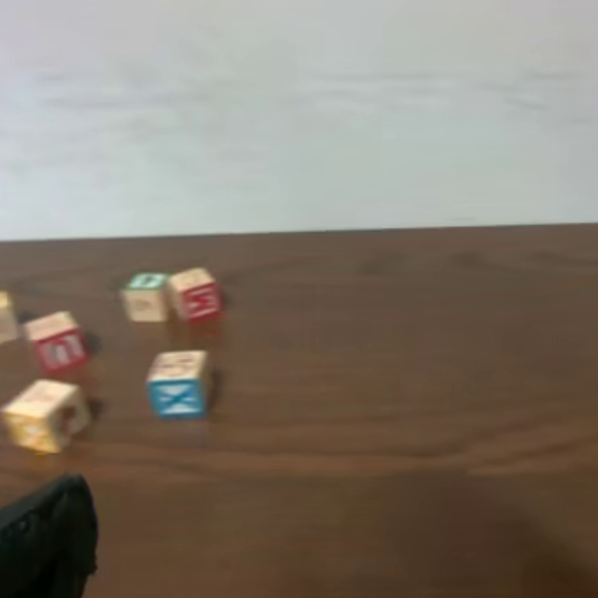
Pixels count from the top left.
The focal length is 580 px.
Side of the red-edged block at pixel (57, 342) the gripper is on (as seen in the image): right
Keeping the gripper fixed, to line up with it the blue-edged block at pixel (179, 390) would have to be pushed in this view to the right.
